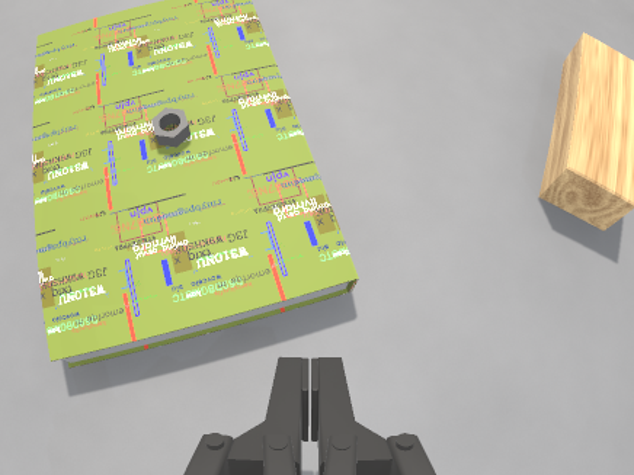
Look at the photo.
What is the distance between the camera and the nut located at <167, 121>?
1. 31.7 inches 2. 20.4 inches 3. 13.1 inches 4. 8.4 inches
4
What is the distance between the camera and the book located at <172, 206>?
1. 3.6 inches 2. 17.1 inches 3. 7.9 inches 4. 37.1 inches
3
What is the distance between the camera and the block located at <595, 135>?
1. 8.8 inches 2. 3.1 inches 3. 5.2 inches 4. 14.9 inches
1
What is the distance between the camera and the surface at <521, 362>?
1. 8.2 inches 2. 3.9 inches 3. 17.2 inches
1
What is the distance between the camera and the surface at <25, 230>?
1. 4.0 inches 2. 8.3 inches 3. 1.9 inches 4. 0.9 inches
2
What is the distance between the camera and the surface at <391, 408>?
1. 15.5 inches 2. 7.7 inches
2
